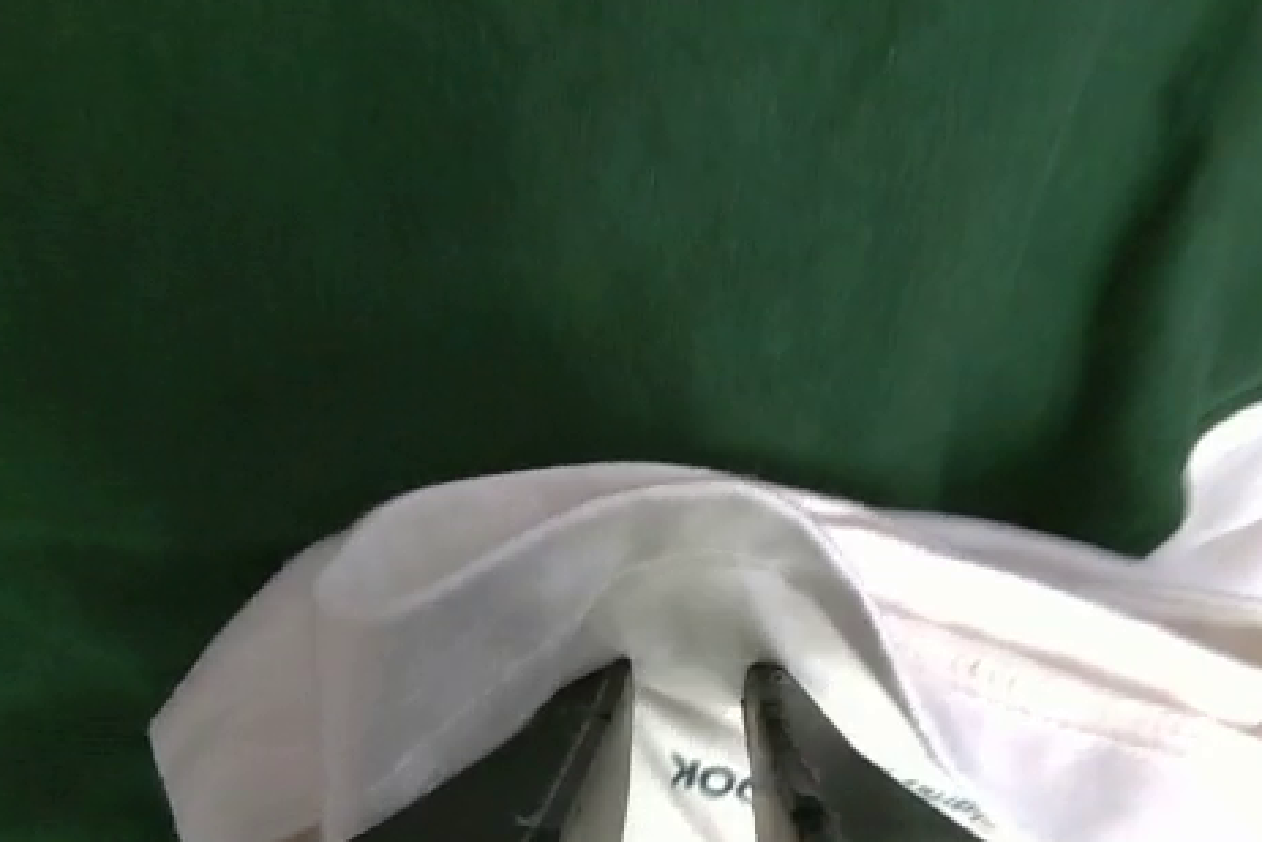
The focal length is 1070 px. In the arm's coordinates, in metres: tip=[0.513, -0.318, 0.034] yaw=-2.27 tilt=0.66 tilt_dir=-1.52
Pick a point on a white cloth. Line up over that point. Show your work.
White cloth: pixel (1105, 718)
Where the gripper would land: (680, 676)
Offset right in the picture ≈ 0.065 m
Offset up in the picture ≈ -0.015 m
Picture right, in the arm's axes = (cos(yaw), sin(yaw)) = (cos(-2.27), sin(-2.27)) = (-0.644, -0.765)
Picture up, in the arm's axes = (-sin(yaw), cos(yaw)) = (0.765, -0.644)
Move = offset right × picture right + offset up × picture up = 0.065 × (-0.644, -0.765) + (-0.015) × (0.765, -0.644) = (-0.053, -0.040) m
Goal = tip + move = (0.513, -0.318) + (-0.053, -0.040) = (0.460, -0.358) m
Distance to move = √((-0.053)² + (-0.040)²) = 0.066 m
Already lined up (within 0.02 m)? 0.066 ≥ 0.02, so no
